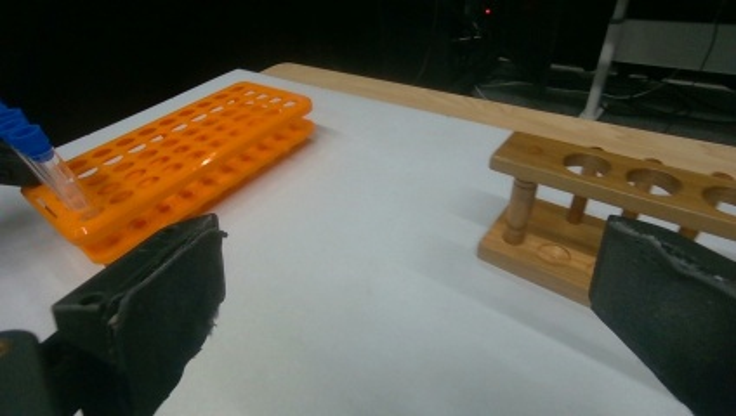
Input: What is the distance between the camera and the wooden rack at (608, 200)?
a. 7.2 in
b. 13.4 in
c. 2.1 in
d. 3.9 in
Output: a
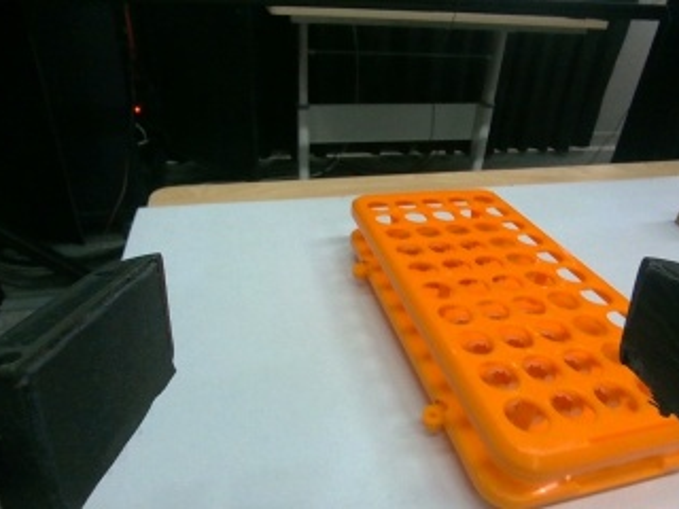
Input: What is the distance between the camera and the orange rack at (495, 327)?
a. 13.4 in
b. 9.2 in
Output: b
